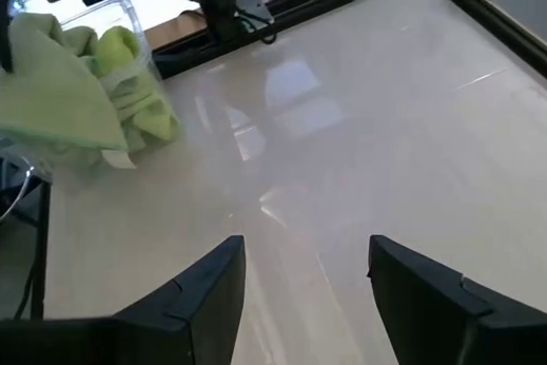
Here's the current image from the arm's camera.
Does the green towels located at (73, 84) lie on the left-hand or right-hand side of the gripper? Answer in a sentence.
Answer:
Aligning the TCP with the green towels located at (73, 84) requires a shift to the left.
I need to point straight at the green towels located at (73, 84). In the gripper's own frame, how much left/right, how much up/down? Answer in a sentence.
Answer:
The gripper should go 261 millimeters to the left and 32 millimeters up.
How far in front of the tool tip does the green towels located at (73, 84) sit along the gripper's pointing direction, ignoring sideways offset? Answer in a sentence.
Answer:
In the pointing direction, the distance still to close between the jaws and the green towels located at (73, 84) is 334 millimeters.
